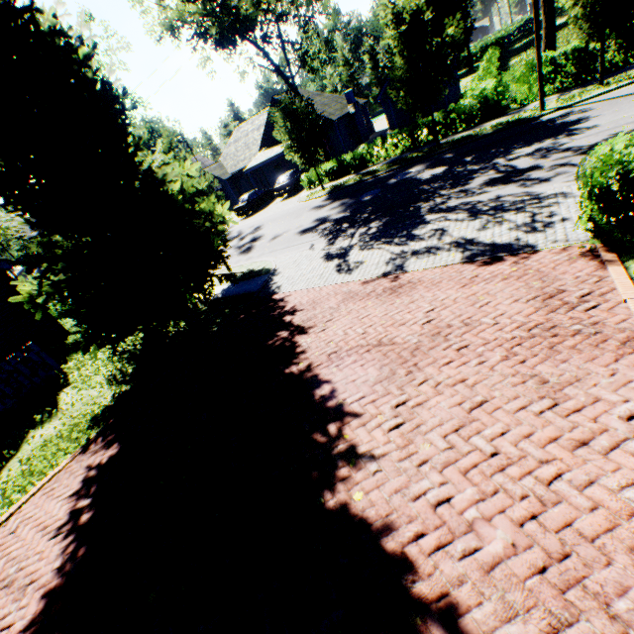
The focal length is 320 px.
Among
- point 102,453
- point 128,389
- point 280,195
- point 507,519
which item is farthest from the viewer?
point 280,195

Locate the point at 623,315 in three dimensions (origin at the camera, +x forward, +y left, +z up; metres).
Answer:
(4.56, -4.41, 0.02)

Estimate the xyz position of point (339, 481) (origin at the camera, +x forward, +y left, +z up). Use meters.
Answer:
(3.96, -0.28, -2.06)

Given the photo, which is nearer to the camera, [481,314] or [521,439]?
[521,439]

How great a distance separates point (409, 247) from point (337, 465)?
24.5 feet

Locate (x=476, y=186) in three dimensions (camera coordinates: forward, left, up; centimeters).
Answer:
(1146, -578, 471)

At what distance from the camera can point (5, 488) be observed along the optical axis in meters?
7.09

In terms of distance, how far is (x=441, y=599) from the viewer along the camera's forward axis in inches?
104

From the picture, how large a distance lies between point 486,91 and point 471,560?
23142 millimetres

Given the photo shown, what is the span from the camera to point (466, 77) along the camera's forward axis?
44875mm

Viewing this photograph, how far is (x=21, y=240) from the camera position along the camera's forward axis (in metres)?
53.4

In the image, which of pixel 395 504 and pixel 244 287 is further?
pixel 244 287

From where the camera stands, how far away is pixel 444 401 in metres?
4.43

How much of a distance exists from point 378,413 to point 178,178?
30.4 ft

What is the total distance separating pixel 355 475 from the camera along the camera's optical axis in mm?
3963

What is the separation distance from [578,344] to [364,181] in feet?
59.4

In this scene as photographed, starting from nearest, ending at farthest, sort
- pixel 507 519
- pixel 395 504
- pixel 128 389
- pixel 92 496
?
pixel 507 519 → pixel 395 504 → pixel 92 496 → pixel 128 389

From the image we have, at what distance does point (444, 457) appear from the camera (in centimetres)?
372

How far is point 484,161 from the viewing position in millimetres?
13250

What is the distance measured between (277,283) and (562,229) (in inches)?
344

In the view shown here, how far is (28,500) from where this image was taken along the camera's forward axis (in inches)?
246

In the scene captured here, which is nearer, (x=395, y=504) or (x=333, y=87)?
(x=395, y=504)

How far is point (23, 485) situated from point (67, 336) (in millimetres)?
7666
